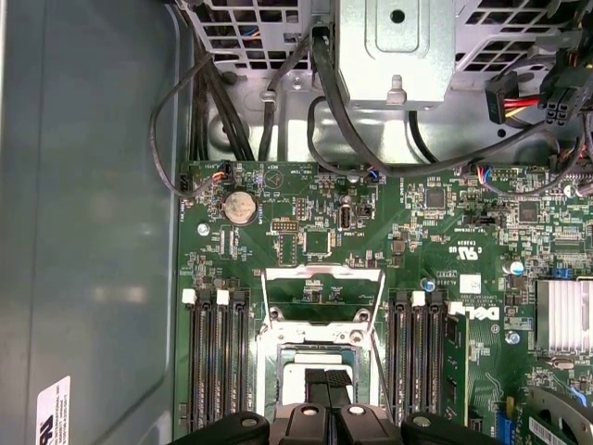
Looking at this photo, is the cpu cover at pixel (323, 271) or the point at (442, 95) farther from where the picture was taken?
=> Farther: the cpu cover at pixel (323, 271)
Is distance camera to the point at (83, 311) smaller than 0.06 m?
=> nope
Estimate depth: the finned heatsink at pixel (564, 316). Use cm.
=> Looks like 21.3 cm.
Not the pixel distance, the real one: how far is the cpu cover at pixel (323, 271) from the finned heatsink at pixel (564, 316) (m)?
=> Roughly 0.144 m in a straight line.
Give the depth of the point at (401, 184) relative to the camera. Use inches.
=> It's about 9.1 in away.
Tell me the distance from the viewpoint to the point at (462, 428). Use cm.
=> Roughly 9.0 cm from the viewpoint.
